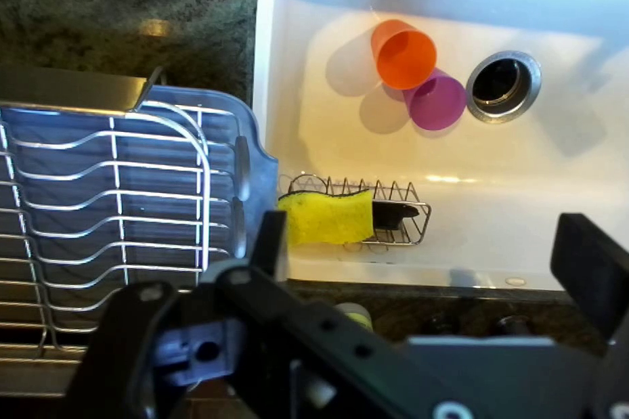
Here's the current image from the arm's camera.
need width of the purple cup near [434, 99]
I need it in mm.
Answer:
75
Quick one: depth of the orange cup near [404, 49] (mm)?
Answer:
609
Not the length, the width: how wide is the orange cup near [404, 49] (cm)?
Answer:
7.7
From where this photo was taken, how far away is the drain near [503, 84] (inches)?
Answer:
27.8
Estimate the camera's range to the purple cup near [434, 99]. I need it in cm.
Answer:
64.4
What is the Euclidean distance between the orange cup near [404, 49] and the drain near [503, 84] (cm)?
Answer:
18.7
